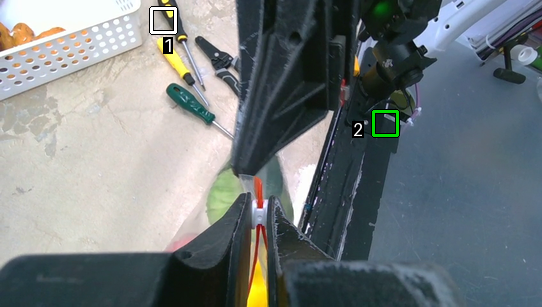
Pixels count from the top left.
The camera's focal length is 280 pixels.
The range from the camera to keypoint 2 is five hundred twenty-nine millimetres.
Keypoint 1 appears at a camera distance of four hundred ninety millimetres.
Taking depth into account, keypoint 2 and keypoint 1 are four hundred fifty-one millimetres apart.
